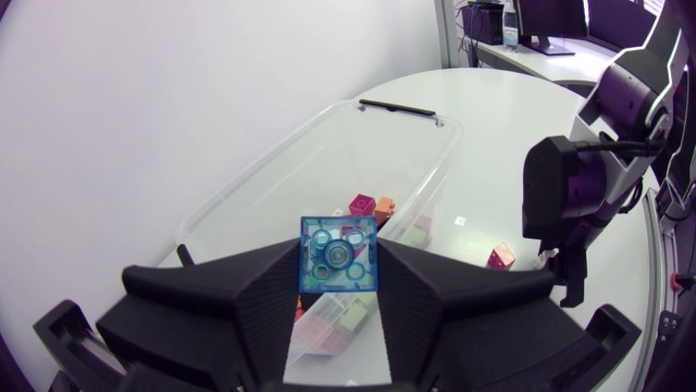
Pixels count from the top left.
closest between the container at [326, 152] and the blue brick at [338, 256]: the blue brick
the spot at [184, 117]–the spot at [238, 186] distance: 291mm
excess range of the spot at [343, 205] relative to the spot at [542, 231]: 222mm
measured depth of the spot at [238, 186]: 263mm
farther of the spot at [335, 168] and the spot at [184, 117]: the spot at [184, 117]
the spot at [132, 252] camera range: 380mm
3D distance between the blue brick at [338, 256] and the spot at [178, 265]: 484mm
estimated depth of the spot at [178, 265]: 413mm
